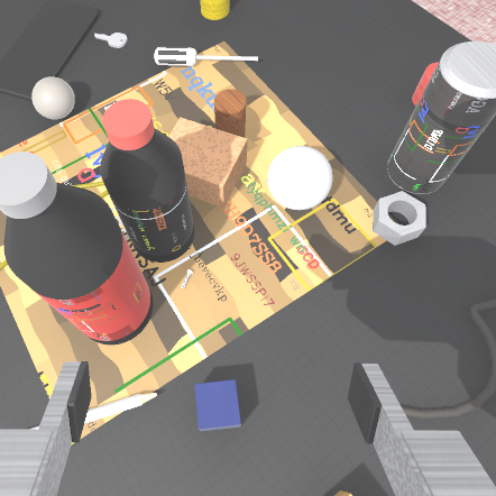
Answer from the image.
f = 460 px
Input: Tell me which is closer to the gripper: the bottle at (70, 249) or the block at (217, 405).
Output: bottle
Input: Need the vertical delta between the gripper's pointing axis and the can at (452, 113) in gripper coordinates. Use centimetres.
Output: up by 4.5
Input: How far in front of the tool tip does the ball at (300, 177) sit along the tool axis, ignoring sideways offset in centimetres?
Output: 25.0
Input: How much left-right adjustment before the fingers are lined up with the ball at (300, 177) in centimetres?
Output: right by 8.0
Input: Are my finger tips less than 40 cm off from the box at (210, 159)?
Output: yep
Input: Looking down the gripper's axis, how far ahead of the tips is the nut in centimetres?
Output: 26.5
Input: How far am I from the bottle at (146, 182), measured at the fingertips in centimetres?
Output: 18.2
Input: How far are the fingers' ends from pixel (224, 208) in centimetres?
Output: 29.4
